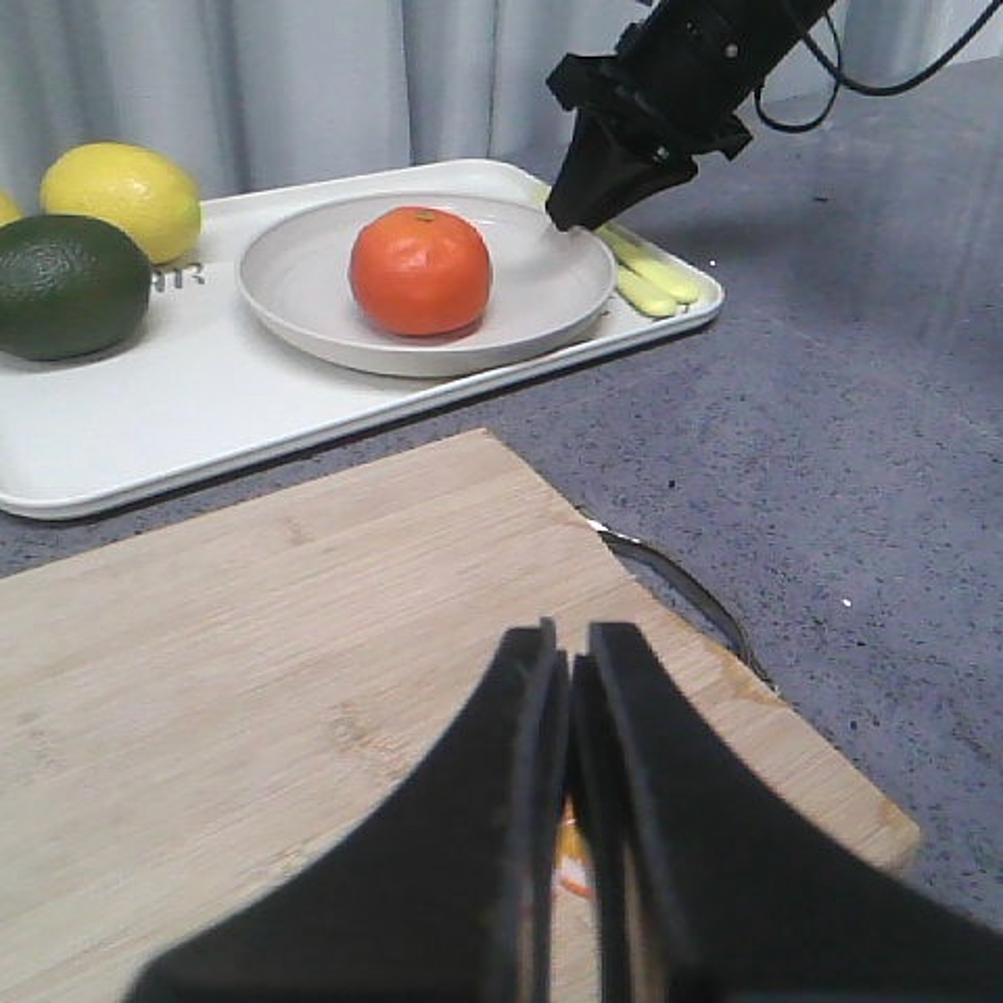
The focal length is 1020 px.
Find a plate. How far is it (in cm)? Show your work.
Pixel: (552, 287)
Opposite edges: (239, 285), (613, 285)
Apparent size = 613 - 239 = 374 px
Physical size ≈ 19.5 cm
Depth = focal length * physical size / apparent size = 1020 * 19.5 / 374 = 53.2 cm
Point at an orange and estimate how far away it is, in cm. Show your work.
Pixel: (423, 272)
Opposite edges: (350, 271), (492, 271)
Apparent size = 492 - 350 = 142 px
Physical size ≈ 6.9 cm
Depth = focal length * physical size / apparent size = 1020 * 6.9 / 142 = 49.6 cm
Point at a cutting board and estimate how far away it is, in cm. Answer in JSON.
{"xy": [147, 721], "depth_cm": 30.7}
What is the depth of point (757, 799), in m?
0.08
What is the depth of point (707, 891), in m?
0.07
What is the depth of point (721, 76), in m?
0.51
